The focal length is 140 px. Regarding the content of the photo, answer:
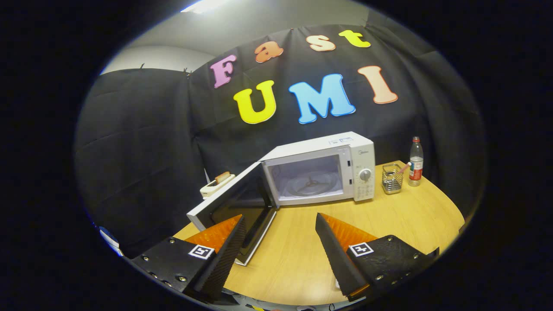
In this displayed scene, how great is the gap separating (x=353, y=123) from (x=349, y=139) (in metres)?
0.312

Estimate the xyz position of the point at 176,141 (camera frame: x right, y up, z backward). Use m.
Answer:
(-0.787, 0.170, -0.848)

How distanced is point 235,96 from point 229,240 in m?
1.047

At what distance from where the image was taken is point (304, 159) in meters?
0.455

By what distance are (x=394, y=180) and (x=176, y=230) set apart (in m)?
1.300

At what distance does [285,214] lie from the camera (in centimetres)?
50.9

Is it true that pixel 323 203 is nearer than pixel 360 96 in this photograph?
Yes

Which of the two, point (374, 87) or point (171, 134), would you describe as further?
point (171, 134)

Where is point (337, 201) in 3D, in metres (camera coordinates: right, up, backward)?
(0.220, -0.178, -0.497)

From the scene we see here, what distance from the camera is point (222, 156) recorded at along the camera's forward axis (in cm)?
101.6

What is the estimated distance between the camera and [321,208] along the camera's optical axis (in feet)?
1.583

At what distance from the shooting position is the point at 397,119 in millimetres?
555

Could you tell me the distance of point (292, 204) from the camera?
540 mm

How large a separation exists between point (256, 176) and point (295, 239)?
259 mm

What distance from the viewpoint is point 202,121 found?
98.0 centimetres

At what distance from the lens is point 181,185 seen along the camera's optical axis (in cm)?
84.2

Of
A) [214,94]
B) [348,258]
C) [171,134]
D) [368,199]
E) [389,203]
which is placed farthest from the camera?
[214,94]

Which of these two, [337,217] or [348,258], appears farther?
[337,217]

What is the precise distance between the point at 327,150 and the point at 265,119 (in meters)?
0.580

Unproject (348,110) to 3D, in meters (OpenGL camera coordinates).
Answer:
(0.384, 0.330, -0.691)

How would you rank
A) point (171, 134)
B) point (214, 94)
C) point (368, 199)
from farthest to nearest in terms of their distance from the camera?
point (214, 94)
point (171, 134)
point (368, 199)

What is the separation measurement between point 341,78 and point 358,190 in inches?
28.15

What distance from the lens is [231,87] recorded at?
2.889 feet
